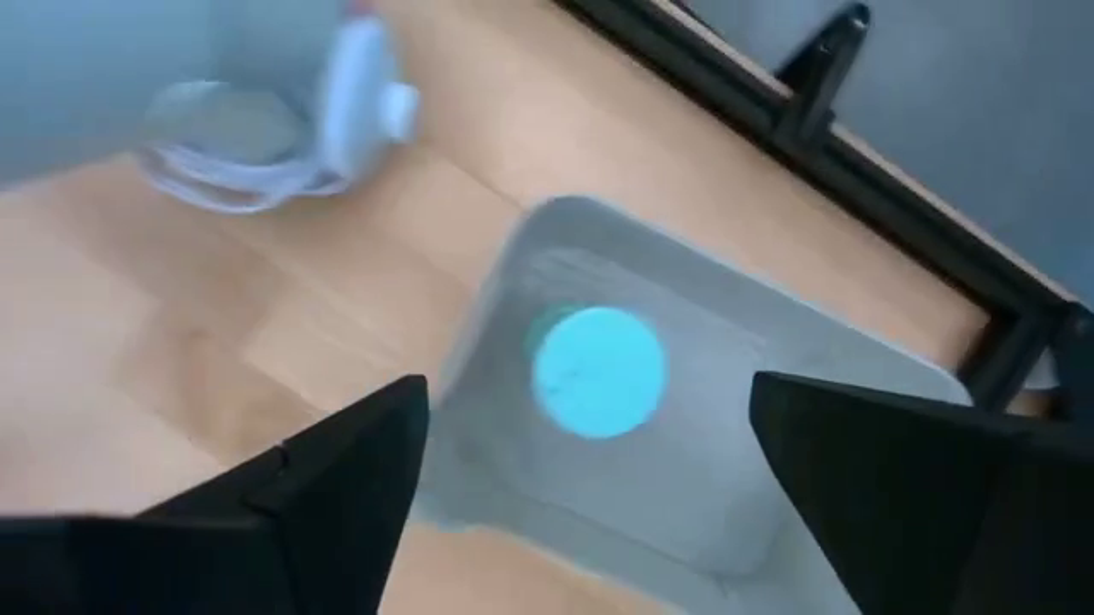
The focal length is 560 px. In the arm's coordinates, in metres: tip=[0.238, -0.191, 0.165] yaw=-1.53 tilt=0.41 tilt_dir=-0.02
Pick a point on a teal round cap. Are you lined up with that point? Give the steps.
Teal round cap: pixel (599, 371)
Going straight down, the gripper lands at: (571, 372)
Error right in the image: about 0.009 m
Error up in the image: about 0.001 m
Image right, in the arm's axes = (cos(yaw), sin(yaw)) = (cos(-1.53), sin(-1.53)) = (0.041, -0.999)
Image up, in the arm's axes = (-sin(yaw), cos(yaw)) = (0.999, 0.041)
Move = error right * image right + error up * image up = 0.009 * (0.041, -0.999) + 0.001 * (0.999, 0.041) = (0.001, -0.009) m
Goal = tip + move = (0.238, -0.191) + (0.001, -0.009) = (0.239, -0.200) m
Length of the move = sqrt(0.001^2 + (-0.009)^2) = 0.009 m
Lined up (within 0.02 m)? 0.009 < 0.02, so yes
